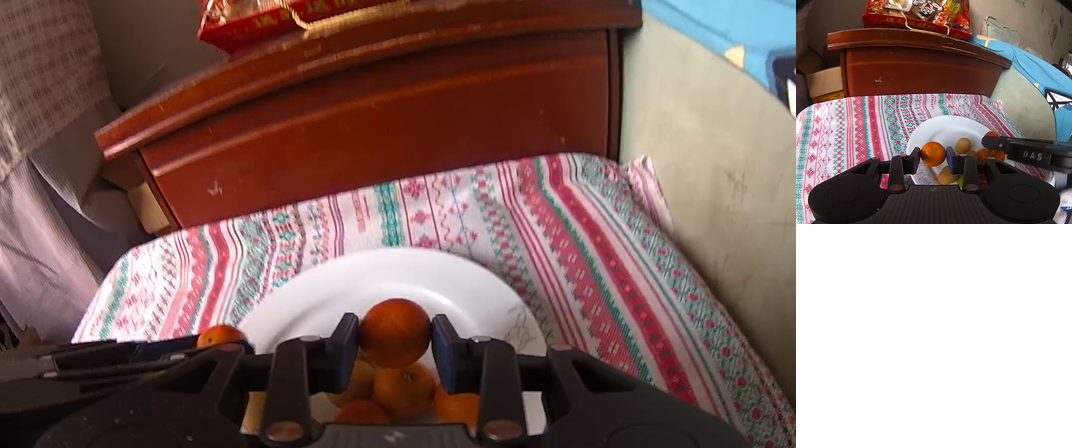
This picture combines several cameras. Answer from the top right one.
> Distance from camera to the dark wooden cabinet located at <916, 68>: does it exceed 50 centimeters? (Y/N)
N
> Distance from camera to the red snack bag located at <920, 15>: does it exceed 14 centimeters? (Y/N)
Y
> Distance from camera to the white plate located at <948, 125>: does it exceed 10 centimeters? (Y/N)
Y
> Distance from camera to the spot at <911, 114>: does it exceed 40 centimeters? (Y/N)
N
